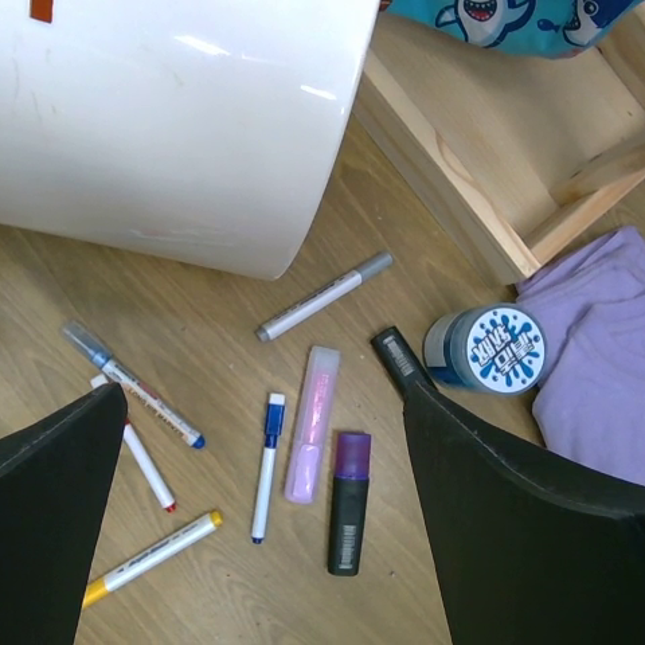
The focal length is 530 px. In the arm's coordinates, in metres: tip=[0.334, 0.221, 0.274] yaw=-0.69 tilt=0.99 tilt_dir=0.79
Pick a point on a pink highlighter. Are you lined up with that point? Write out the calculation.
Pink highlighter: at (309, 441)
Going straight down, the gripper lands at: (227, 388)
Error right in the picture ≈ 0.061 m
Error up in the picture ≈ -0.039 m
Picture right, in the arm's axes = (cos(yaw), sin(yaw)) = (cos(-0.69), sin(-0.69)) = (0.771, -0.637)
Picture up, in the arm's axes = (-sin(yaw), cos(yaw)) = (0.637, 0.771)
Move = error right × picture right + error up × picture up = 0.061 × (0.771, -0.637) + (-0.039) × (0.637, 0.771) = (0.022, -0.069) m
Target = tip + move = (0.334, 0.221) + (0.022, -0.069) = (0.356, 0.152) m
Distance to move = √(0.022² + (-0.069)²) = 0.072 m
Lined up (within 0.02 m)? 0.072 ≥ 0.02, so no
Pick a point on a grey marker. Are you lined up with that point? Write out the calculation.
Grey marker: at (325, 294)
Going straight down, the gripper lands at: (227, 388)
Error right in the picture ≈ 0.075 m
Error up in the picture ≈ 0.071 m
Picture right, in the arm's axes = (cos(yaw), sin(yaw)) = (cos(-0.69), sin(-0.69)) = (0.771, -0.637)
Picture up, in the arm's axes = (-sin(yaw), cos(yaw)) = (0.637, 0.771)
Move = error right × picture right + error up × picture up = 0.075 × (0.771, -0.637) + 0.071 × (0.637, 0.771) = (0.103, 0.007) m
Target = tip + move = (0.334, 0.221) + (0.103, 0.007) = (0.437, 0.228) m
Distance to move = √(0.103² + 0.007²) = 0.103 m
Lined up (within 0.02 m)? 0.103 ≥ 0.02, so no
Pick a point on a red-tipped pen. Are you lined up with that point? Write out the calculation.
Red-tipped pen: at (144, 464)
Going straight down, the gripper lands at: (227, 388)
Error right in the picture ≈ -0.061 m
Error up in the picture ≈ -0.054 m
Picture right, in the arm's axes = (cos(yaw), sin(yaw)) = (cos(-0.69), sin(-0.69)) = (0.771, -0.637)
Picture up, in the arm's axes = (-sin(yaw), cos(yaw)) = (0.637, 0.771)
Move = error right × picture right + error up × picture up = -0.061 × (0.771, -0.637) + (-0.054) × (0.637, 0.771) = (-0.081, -0.003) m
Target = tip + move = (0.334, 0.221) + (-0.081, -0.003) = (0.253, 0.218) m
Distance to move = √((-0.081)² + (-0.003)²) = 0.081 m
Lined up (within 0.02 m)? 0.081 ≥ 0.02, so no
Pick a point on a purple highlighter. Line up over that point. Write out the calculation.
Purple highlighter: at (347, 505)
Going straight down, the gripper lands at: (227, 388)
Error right in the picture ≈ 0.089 m
Error up in the picture ≈ -0.087 m
Picture right, in the arm's axes = (cos(yaw), sin(yaw)) = (cos(-0.69), sin(-0.69)) = (0.771, -0.637)
Picture up, in the arm's axes = (-sin(yaw), cos(yaw)) = (0.637, 0.771)
Move = error right × picture right + error up × picture up = 0.089 × (0.771, -0.637) + (-0.087) × (0.637, 0.771) = (0.013, -0.124) m
Target = tip + move = (0.334, 0.221) + (0.013, -0.124) = (0.347, 0.097) m
Distance to move = √(0.013² + (-0.124)²) = 0.125 m
Lined up before the move (within 0.02 m)? 0.125 ≥ 0.02, so no
